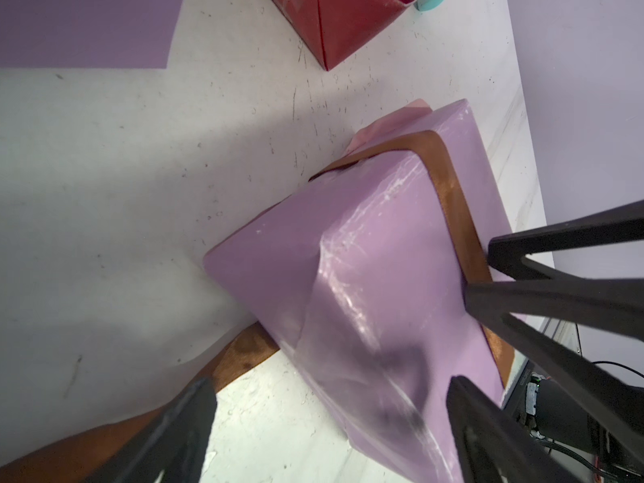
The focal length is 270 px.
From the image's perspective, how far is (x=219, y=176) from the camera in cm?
13.7

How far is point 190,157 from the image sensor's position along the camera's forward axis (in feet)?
0.42

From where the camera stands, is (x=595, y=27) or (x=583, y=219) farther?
(x=595, y=27)

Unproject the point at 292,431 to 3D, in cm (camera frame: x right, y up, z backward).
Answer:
(-1.6, -9.7, -15.0)

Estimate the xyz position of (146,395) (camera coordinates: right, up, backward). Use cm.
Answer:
(-7.0, -5.8, -11.4)

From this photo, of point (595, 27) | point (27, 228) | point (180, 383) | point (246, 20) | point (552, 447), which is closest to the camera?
point (27, 228)

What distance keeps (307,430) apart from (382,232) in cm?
12.7

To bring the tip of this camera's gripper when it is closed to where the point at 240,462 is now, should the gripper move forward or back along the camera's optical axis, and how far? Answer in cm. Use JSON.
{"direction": "forward", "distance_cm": 3.7}

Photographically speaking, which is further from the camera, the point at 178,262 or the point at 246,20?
the point at 246,20

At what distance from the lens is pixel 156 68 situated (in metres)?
0.12

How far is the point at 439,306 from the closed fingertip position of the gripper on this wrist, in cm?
4.9

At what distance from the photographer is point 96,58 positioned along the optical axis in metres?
0.11

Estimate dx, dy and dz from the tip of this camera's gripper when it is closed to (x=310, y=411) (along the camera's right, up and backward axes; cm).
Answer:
(-1.1, -4.2, -6.1)

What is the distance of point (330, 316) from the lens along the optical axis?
0.08 m

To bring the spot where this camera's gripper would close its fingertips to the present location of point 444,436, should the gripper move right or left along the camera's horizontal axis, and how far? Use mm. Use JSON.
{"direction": "right", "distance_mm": 40}

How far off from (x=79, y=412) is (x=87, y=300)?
0.122 feet

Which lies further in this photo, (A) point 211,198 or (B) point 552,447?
(B) point 552,447

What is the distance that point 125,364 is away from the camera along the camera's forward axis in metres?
0.11

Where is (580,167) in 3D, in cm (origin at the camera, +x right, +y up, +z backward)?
(47.5, 12.7, -47.0)

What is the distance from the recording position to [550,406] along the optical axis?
30.2cm

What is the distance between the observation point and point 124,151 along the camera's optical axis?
11.5 cm

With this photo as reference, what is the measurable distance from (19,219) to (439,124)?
0.528ft

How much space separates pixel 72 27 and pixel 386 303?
152 mm

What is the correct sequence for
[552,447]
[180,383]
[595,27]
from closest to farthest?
[180,383] → [552,447] → [595,27]

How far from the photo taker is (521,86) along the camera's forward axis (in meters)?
0.45

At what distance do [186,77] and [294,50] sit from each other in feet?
0.24

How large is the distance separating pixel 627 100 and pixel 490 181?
1.697 feet
